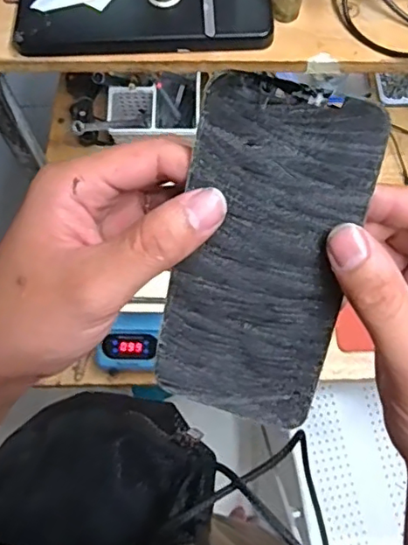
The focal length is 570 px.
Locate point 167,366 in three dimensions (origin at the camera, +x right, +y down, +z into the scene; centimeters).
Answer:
(-1.7, 4.4, 28.2)

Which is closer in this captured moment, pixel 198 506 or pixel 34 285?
pixel 34 285

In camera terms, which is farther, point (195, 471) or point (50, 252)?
point (195, 471)

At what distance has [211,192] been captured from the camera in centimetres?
23.0

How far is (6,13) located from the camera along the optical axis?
1.848 ft

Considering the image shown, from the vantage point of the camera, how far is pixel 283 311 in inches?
10.00

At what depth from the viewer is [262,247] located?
24.2cm

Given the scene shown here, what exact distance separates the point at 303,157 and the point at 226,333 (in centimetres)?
8.9

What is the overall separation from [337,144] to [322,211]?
0.093 feet

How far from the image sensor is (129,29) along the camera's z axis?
21.60 inches

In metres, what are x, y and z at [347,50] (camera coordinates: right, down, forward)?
(0.145, -0.224, 0.539)

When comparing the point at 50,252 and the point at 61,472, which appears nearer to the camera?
the point at 50,252

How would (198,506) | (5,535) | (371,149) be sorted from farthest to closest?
(5,535), (198,506), (371,149)

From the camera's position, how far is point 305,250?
240 mm

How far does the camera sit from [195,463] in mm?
398

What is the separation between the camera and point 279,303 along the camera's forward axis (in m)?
0.253

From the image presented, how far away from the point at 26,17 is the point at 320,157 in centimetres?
44.0

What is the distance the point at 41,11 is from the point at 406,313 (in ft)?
1.588

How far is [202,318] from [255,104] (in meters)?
0.102

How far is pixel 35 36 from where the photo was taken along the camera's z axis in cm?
53.6

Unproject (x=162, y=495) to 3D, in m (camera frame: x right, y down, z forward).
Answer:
(-0.026, 0.142, 0.399)

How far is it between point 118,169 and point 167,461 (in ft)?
0.744

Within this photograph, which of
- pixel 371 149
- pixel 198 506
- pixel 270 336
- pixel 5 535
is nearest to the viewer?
pixel 371 149
